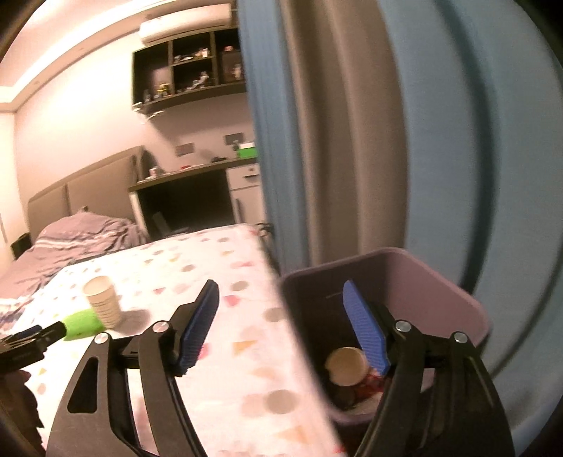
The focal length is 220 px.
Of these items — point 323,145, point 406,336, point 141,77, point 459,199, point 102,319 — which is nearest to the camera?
point 406,336

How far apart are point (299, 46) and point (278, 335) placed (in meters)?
0.516

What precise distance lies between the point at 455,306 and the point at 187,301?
0.420 meters

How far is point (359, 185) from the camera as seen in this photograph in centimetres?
36.9

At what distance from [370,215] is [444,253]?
154mm

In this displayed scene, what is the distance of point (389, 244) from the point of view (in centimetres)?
35.7

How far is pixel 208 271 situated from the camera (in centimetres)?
43.2

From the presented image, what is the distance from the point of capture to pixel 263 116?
36.58 inches

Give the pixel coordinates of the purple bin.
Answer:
[468, 301]

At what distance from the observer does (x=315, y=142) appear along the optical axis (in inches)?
16.10

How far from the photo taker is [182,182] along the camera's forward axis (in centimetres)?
155.0

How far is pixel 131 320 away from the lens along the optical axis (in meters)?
0.293

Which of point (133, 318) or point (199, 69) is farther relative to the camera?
point (199, 69)

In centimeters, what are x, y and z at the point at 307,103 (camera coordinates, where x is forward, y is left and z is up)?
(37.7, -5.5, 25.0)

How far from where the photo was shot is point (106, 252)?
1.023 meters

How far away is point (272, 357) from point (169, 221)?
66.47 inches

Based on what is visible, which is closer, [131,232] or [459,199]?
[459,199]

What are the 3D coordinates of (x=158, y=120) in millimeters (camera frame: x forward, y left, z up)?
(1568, 1093, 992)
